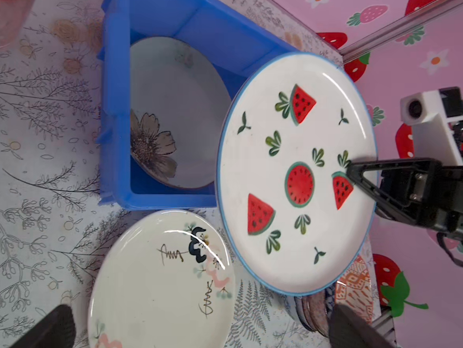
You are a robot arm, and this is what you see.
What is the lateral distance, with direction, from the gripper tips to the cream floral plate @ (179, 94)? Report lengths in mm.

Left by 30 mm

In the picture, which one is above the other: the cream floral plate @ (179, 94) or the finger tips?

The cream floral plate @ (179, 94)

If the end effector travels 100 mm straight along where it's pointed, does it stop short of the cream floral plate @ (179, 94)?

Yes

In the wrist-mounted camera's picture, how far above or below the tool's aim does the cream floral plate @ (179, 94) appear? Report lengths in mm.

Up by 7 mm

